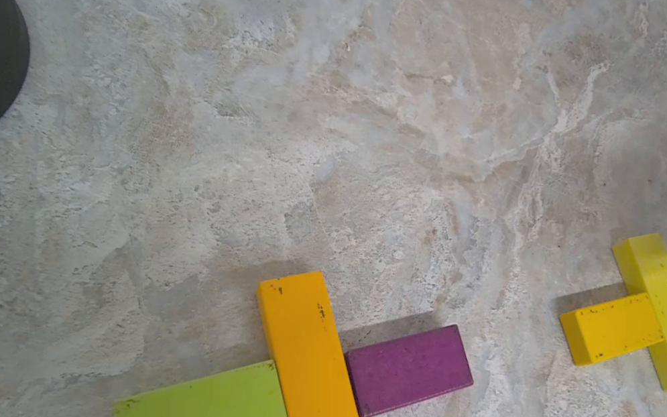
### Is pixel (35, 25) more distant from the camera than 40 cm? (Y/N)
N.

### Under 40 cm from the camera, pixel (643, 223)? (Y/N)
Y.

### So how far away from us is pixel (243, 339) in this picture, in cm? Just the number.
19.4

